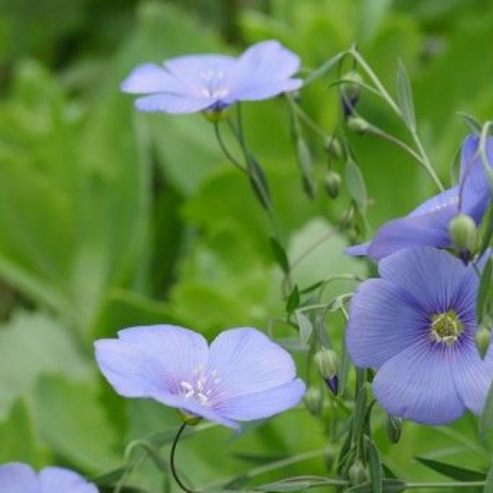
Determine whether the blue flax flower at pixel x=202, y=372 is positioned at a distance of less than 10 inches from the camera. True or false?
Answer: false
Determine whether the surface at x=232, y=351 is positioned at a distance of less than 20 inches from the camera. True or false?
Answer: true
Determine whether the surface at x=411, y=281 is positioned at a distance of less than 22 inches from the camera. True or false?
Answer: true
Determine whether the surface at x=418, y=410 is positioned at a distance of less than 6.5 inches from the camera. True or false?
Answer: false
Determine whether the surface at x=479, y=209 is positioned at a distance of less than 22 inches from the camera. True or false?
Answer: true
